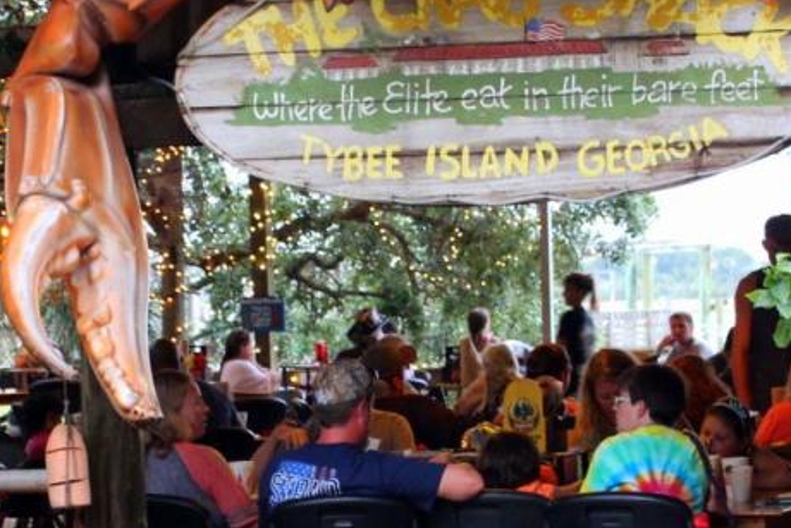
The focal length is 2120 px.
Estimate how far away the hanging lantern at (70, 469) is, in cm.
619.5
